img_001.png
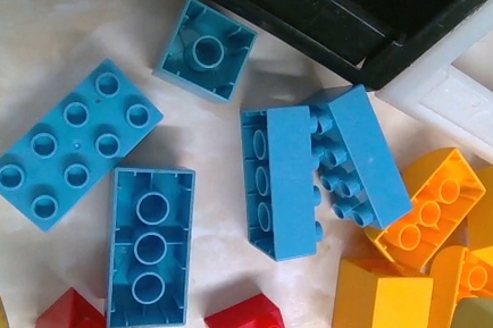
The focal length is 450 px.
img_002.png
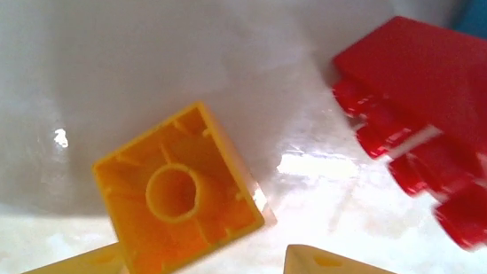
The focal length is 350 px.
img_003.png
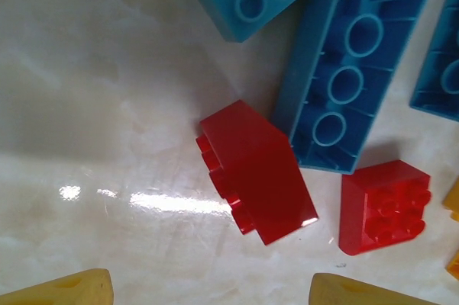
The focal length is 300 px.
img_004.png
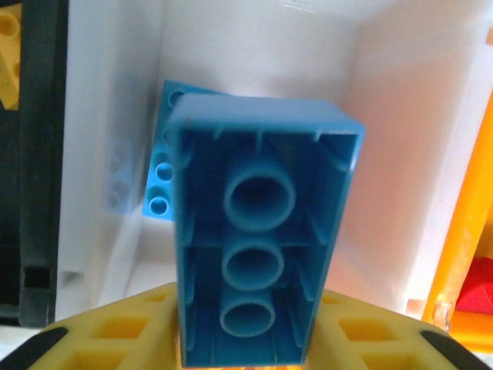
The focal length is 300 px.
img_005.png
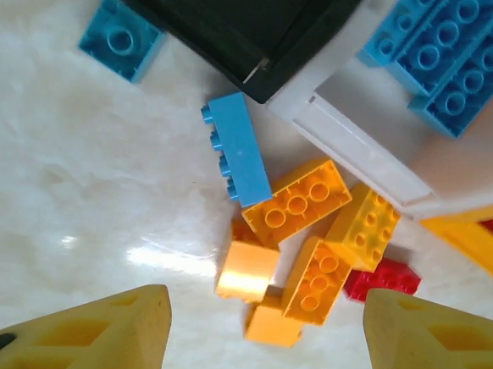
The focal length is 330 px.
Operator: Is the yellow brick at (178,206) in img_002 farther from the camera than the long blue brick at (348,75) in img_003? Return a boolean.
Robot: false
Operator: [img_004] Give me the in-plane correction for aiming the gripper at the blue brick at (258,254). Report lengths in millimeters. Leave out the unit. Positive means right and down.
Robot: (3, -25)
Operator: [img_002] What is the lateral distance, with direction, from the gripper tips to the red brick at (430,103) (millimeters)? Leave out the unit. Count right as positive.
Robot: 37
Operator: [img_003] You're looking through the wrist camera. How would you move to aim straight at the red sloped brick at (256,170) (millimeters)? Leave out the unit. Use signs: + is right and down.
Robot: (12, -36)
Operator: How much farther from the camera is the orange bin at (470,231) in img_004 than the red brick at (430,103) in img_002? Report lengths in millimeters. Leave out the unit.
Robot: 39
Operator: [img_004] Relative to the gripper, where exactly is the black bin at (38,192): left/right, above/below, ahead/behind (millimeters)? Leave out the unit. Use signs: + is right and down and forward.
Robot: (-56, -35, 3)
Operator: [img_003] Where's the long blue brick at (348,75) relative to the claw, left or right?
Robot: right
